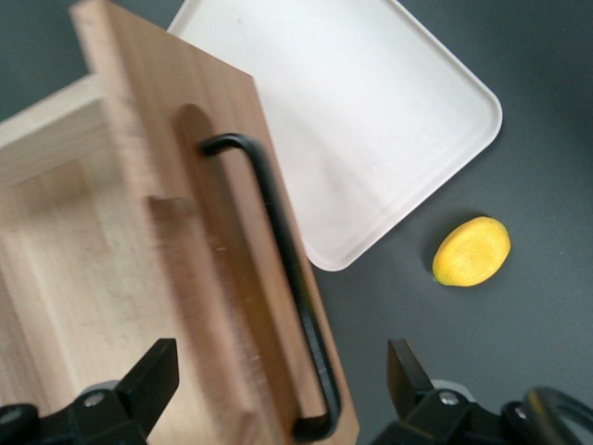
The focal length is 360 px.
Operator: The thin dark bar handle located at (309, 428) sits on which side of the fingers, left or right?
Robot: right
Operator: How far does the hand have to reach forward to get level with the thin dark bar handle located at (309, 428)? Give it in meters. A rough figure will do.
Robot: 0.04 m
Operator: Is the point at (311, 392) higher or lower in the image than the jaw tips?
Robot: lower
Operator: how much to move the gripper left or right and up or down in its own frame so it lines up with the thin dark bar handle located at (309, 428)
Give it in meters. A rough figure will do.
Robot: right by 0.01 m, then down by 0.07 m
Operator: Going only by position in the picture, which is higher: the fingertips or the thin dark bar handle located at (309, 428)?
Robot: the fingertips
